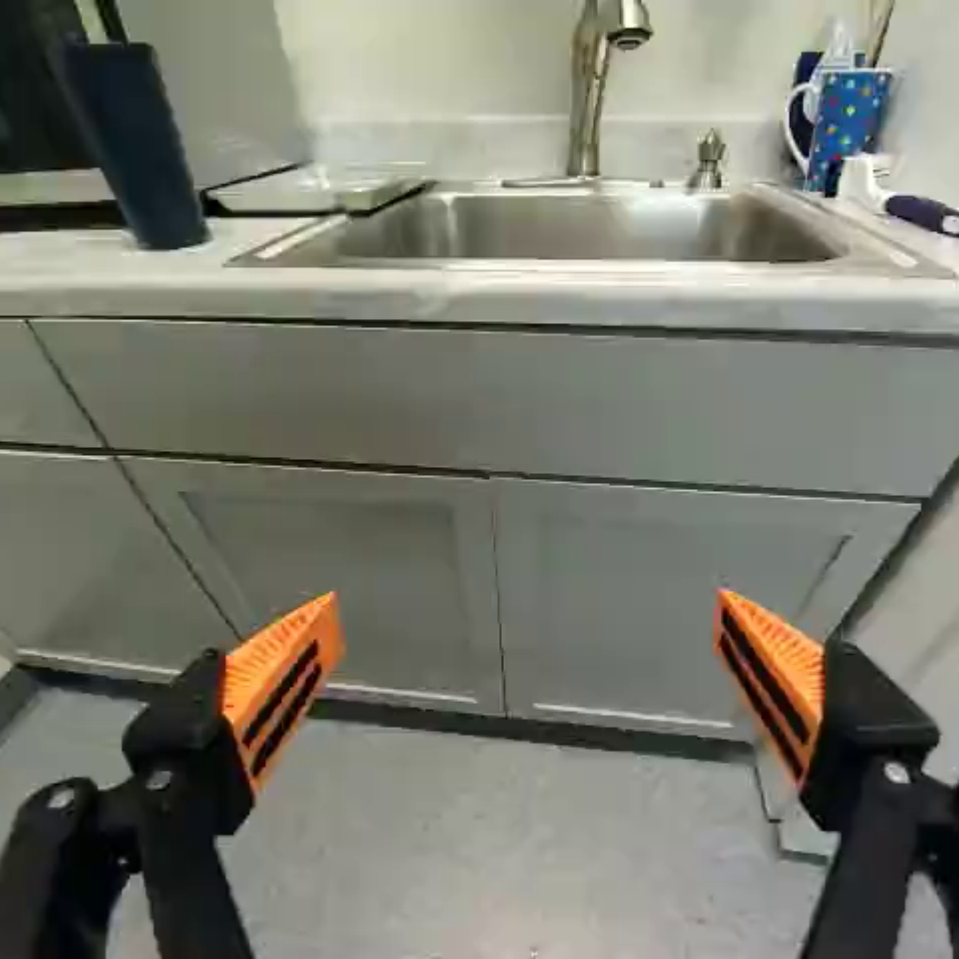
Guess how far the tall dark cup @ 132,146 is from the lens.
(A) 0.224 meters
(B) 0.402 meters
(B) 0.402 meters
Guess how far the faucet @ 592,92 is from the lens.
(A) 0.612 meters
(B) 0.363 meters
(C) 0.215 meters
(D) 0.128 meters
(A) 0.612 meters
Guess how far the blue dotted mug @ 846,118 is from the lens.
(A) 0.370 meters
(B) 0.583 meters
(B) 0.583 meters
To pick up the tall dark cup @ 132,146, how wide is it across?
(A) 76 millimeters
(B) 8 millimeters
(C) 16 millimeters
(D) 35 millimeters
(A) 76 millimeters
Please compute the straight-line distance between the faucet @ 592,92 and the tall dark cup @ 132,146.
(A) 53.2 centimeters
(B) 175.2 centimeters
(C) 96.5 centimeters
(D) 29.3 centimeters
(A) 53.2 centimeters
